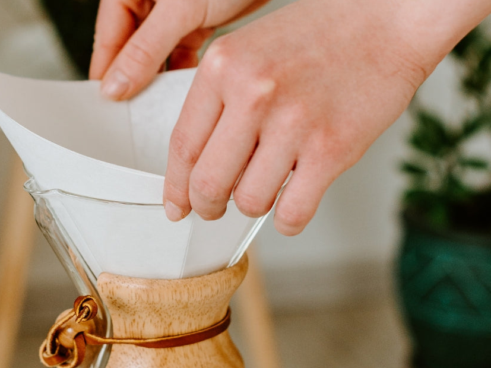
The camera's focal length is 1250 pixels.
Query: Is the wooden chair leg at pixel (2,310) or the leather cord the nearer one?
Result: Pretty sure it's the leather cord.
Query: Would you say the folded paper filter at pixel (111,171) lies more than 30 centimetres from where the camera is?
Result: yes
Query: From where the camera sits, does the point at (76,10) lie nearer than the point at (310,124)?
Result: no
